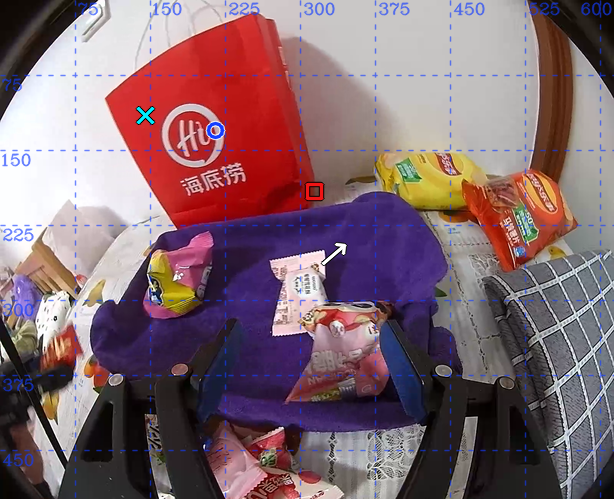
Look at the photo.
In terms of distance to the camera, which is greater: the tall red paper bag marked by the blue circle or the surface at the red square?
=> The surface at the red square.
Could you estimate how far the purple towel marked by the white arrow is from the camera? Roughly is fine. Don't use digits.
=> Twenty-five centimetres.
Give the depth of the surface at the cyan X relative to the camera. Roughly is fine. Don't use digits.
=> Nineteen centimetres.
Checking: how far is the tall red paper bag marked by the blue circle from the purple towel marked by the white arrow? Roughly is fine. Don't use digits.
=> Twenty centimetres.
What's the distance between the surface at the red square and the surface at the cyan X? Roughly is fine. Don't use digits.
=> Twenty-eight centimetres.
